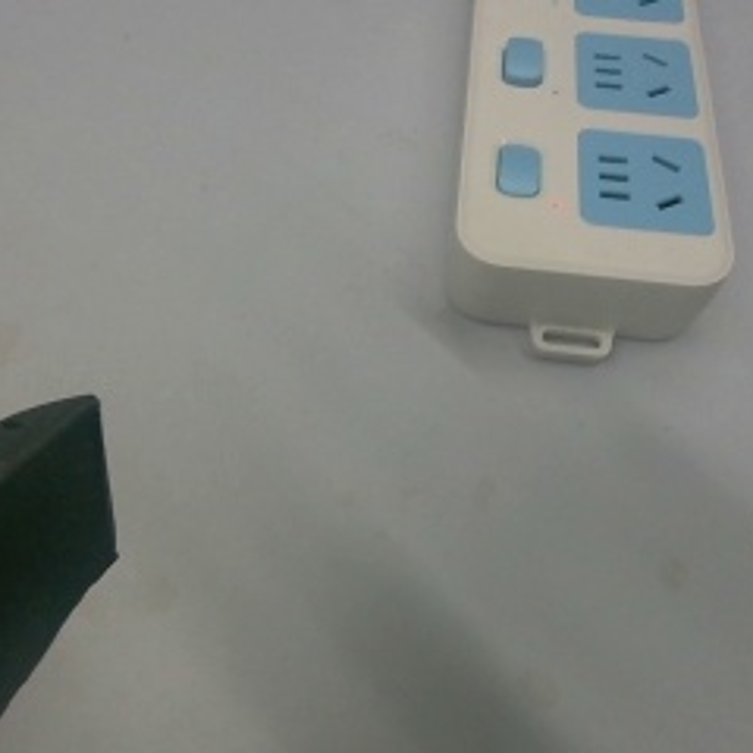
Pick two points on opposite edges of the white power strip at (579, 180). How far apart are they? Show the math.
True span ≈ 6.8 cm
Opposite edges: (462, 180), (720, 180)
Span in the image = 720 - 462 = 258 px
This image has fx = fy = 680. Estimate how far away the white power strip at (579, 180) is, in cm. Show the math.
Depth = focal length × true span / span in the image = 680 × 6.8 / 258 = 17.9 cm
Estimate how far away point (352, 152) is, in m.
0.225
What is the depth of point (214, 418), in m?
0.180
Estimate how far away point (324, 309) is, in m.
0.196
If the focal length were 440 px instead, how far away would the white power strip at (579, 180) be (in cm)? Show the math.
Depth = focal length × true span / span in the image = 440 × 6.8 / 258 = 11.6 cm
